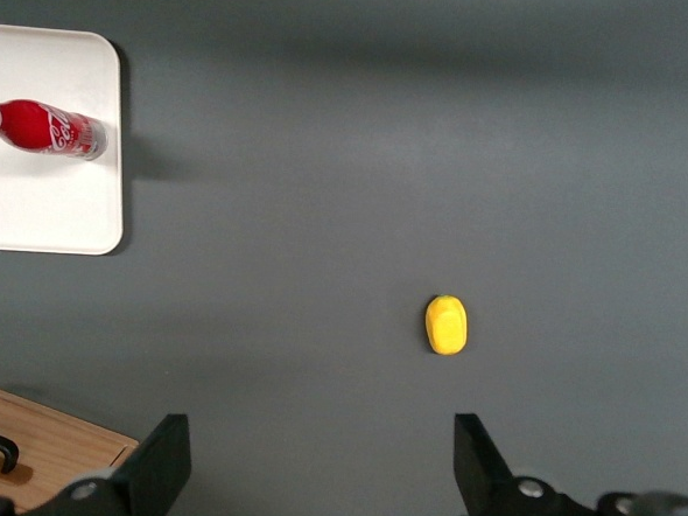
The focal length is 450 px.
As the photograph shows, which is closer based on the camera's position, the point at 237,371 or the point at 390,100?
the point at 390,100

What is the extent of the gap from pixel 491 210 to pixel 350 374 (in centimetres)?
29.3

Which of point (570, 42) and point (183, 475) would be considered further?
point (570, 42)

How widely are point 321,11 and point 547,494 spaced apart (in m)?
0.578

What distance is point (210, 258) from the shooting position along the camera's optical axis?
58.8 centimetres

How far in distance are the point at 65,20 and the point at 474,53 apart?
0.495 meters

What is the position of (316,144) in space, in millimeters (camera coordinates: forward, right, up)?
(572, -35, 144)

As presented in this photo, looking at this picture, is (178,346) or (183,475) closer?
(183,475)

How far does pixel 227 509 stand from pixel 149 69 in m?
0.609

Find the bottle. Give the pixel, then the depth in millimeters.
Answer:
[37,127], 436 millimeters

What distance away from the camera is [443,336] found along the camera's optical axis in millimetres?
576

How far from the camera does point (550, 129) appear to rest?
583 millimetres

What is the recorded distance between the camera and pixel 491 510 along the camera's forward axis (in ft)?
0.288

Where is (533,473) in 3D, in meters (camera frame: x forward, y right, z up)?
(0.661, 0.284, -0.323)

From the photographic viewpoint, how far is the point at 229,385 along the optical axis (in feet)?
2.020

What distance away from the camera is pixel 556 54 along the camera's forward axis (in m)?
0.569

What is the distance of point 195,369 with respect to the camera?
0.610 meters

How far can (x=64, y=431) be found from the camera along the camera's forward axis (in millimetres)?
576
